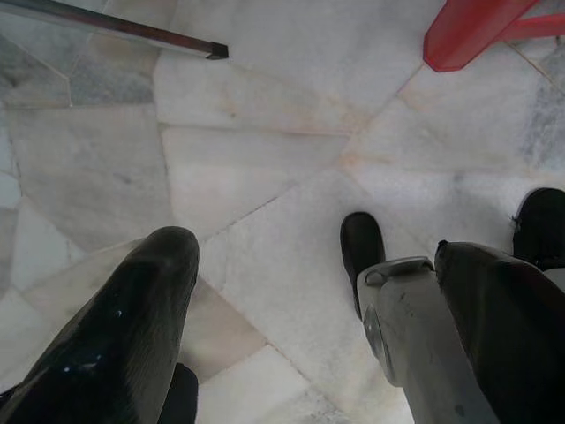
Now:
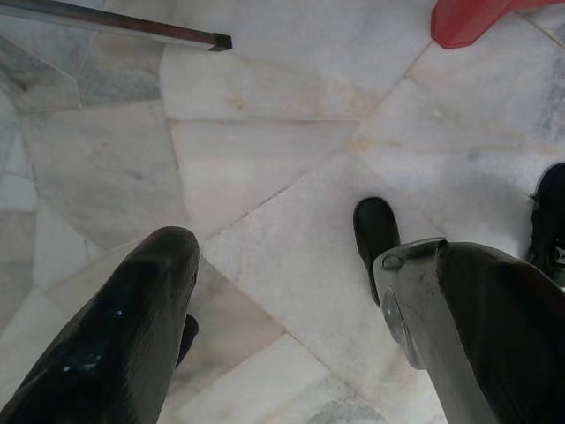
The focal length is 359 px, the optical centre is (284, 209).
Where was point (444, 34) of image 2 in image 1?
[435, 57]
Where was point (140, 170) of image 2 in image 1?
[129, 173]
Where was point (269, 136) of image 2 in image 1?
[261, 146]
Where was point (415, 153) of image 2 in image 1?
[403, 171]
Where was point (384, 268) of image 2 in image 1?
[367, 283]
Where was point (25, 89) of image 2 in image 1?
[14, 85]
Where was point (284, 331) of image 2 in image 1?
[266, 342]
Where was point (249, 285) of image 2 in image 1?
[233, 294]
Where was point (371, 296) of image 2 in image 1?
[354, 310]
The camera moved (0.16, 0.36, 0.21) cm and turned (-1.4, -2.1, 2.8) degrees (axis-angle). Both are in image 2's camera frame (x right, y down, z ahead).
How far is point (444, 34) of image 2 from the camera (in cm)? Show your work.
Same point in image 1: (435, 57)
Lens distortion: small
Without the rotation = (435, 57) rotated by (1.4, 2.1, -2.8) degrees = (444, 36)
Parallax in y = 36 - 34 = 2 px, too small to triangulate
Depth by eye: about 54.1 cm
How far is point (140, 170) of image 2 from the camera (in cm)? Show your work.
Same point in image 1: (129, 173)
Lens distortion: small
Without the rotation = (129, 173) rotated by (1.4, 2.1, -2.8) degrees = (142, 172)
Parallax in x = 142 - 140 = 2 px, too small to triangulate
Depth by eye: about 67.1 cm
